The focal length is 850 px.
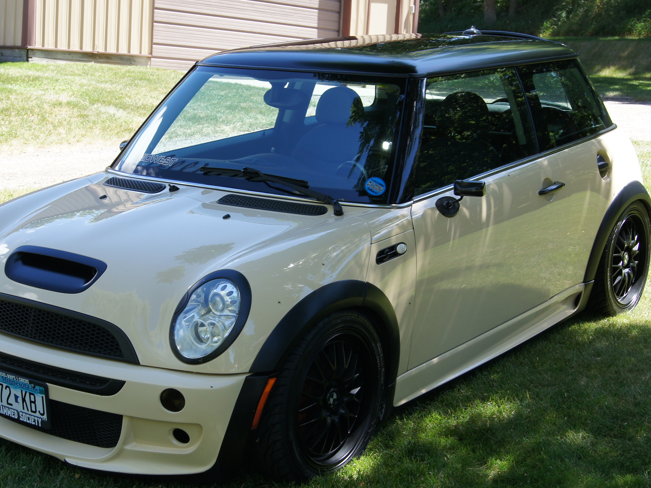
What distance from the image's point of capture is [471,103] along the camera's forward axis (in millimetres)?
4055

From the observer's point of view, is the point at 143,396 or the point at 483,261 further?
the point at 483,261

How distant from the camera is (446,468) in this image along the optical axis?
3443 mm

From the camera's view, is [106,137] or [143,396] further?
[106,137]

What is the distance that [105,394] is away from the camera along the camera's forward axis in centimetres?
289

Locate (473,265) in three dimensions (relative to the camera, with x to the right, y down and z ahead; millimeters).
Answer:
(670, 100, 3897)

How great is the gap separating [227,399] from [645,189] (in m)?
4.05

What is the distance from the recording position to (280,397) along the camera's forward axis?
298 cm

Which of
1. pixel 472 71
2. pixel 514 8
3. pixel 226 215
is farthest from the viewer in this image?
pixel 514 8

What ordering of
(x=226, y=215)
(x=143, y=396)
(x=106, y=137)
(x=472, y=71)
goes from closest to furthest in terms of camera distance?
(x=143, y=396) < (x=226, y=215) < (x=472, y=71) < (x=106, y=137)

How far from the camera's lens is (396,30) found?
21078mm

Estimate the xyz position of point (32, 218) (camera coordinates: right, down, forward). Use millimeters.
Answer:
(-1258, -111, 3552)

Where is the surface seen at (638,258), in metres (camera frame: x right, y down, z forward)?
(1.98, 0.09, 5.53)

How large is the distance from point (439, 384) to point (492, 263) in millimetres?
615

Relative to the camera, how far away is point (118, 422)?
300 centimetres

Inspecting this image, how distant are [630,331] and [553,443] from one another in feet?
5.43

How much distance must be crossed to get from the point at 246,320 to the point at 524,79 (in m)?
2.33

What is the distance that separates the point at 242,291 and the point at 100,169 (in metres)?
6.98

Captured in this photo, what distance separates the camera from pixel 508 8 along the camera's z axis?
42055mm

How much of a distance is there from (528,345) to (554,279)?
0.48m

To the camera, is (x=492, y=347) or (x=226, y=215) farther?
(x=492, y=347)

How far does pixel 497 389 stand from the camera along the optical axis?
4.23m

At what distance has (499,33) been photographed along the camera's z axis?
5.13 metres
